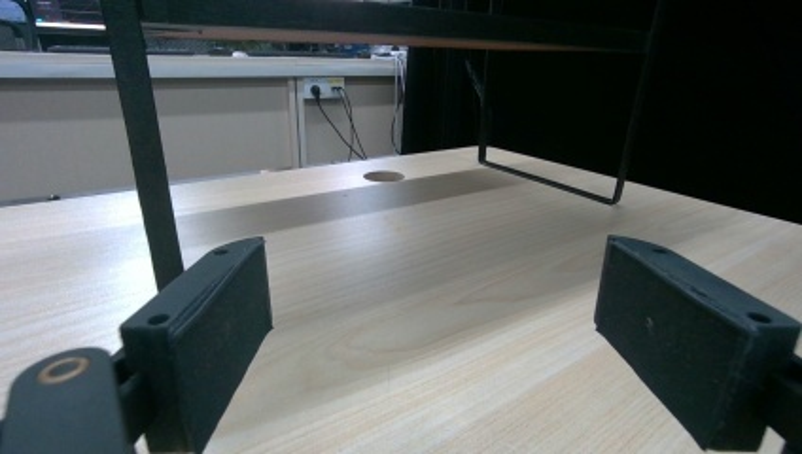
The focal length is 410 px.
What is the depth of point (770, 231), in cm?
49.4
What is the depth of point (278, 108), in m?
1.345
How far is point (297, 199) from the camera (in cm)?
55.6
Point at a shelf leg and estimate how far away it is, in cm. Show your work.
Position in the image: (142, 142)
Endpoints: (130, 145), (159, 139)
Size in pixels = √((159 − 130)² + (145 − 139)²) = 30 px
True size ≈ 1.5 cm
Distance = focal length × true size ÷ size in pixels = 410 × 1.5 ÷ 30 = 20.5 cm
